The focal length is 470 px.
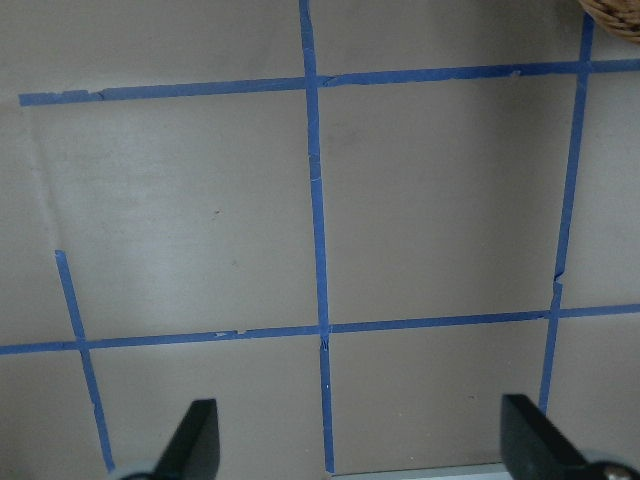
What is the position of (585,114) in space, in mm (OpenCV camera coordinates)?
(235, -112, 414)

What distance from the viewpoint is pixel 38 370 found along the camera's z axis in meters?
0.480

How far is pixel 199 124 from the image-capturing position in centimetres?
40.6

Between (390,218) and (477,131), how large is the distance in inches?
4.30

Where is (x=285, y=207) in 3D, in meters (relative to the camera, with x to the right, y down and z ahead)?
(-0.034, -0.030, 0.432)

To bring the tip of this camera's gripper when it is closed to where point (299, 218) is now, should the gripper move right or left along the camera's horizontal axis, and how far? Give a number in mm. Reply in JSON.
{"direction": "left", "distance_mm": 33}

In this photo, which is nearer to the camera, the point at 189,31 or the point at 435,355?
the point at 189,31

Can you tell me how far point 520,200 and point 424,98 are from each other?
134mm

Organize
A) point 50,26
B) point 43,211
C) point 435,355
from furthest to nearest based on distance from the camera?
point 435,355, point 43,211, point 50,26

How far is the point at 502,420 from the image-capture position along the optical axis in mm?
145

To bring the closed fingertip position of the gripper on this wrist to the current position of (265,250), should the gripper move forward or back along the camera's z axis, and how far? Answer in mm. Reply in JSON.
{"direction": "forward", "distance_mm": 286}

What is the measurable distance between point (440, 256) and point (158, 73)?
0.304 m

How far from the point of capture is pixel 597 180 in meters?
0.435

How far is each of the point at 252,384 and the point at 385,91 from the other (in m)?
0.323

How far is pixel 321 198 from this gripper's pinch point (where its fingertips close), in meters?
0.288

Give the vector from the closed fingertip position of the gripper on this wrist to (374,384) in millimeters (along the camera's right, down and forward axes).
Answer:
(44, 97, 339)

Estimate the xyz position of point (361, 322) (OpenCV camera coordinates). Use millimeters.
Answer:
(40, 84, 474)

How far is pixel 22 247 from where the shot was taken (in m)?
0.437

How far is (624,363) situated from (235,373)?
0.419 m

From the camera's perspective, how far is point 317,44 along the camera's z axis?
0.388 meters

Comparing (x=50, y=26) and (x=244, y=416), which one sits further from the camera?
(x=244, y=416)

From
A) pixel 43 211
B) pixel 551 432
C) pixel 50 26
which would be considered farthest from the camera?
pixel 43 211

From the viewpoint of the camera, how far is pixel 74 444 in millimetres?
512

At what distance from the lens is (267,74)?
15.53 inches

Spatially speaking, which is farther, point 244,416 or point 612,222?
point 244,416

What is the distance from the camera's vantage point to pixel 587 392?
20.19 inches

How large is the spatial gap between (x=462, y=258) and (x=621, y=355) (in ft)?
0.716
